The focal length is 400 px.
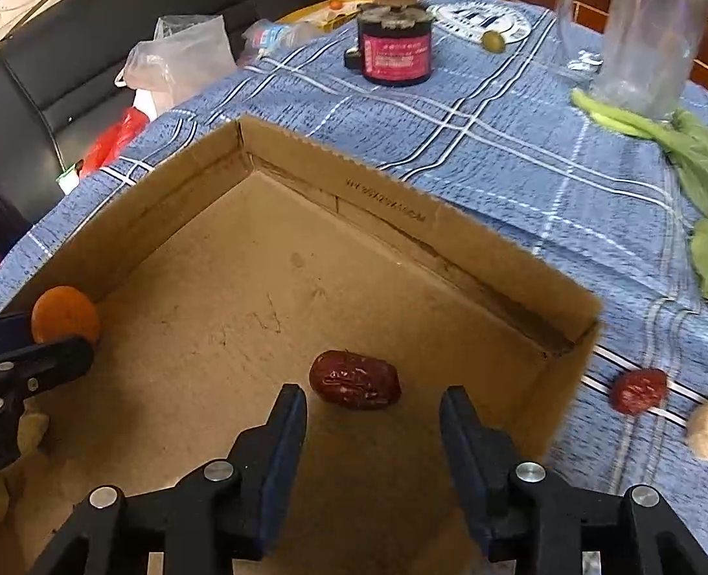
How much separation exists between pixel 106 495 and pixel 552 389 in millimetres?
137

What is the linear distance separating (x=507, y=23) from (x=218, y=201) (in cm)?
36.8

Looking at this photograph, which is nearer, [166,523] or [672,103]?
[166,523]

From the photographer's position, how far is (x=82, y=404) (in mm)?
149

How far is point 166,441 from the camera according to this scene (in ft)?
0.457

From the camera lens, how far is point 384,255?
18.4cm

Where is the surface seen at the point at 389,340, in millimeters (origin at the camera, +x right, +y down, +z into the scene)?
(14, 22, 159)

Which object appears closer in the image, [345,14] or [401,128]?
[401,128]

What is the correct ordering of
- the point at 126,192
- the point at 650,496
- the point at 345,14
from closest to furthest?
1. the point at 650,496
2. the point at 126,192
3. the point at 345,14

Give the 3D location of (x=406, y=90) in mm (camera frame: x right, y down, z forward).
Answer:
(39, -150, 275)

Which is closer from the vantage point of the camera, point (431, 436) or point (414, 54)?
point (431, 436)

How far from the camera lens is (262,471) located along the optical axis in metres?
0.079

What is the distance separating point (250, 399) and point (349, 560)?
0.072 meters

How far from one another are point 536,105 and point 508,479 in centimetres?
28.0

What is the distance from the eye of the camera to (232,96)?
27.2 centimetres

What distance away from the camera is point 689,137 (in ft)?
0.691

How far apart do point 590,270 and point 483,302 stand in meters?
0.060

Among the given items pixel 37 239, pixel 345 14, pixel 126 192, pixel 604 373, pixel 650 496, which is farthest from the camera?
pixel 345 14

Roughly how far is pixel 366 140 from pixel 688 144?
0.810 feet

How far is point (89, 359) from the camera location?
14.2 cm

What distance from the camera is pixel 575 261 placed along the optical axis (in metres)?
0.168

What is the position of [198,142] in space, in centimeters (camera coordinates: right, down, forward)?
(-8.4, -7.7, 19.2)

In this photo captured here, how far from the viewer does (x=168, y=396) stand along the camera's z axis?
15.1 cm
